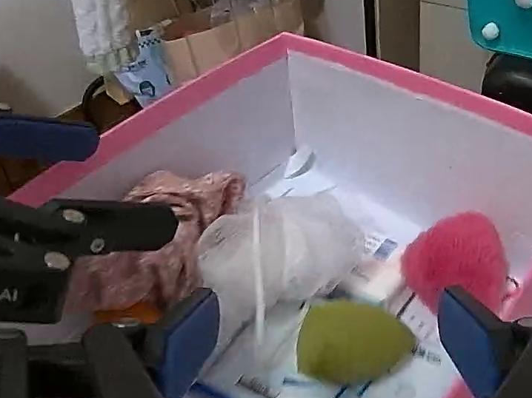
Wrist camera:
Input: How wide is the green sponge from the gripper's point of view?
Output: 0.052 m
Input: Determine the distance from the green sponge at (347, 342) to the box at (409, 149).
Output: 0.127 m
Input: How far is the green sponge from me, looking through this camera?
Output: 0.239 m
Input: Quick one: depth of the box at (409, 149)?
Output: 0.320 m
